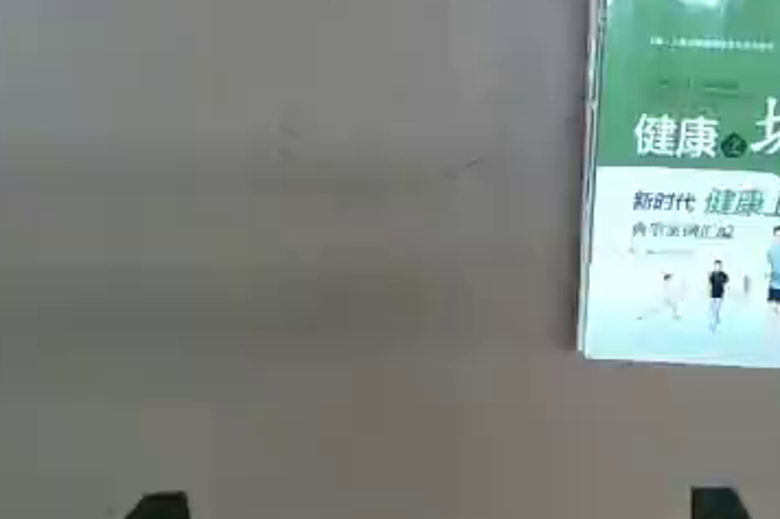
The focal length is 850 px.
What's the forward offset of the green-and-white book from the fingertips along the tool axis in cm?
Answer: 38.6 cm
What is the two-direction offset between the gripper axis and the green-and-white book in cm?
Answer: right 15.7 cm / up 2.3 cm
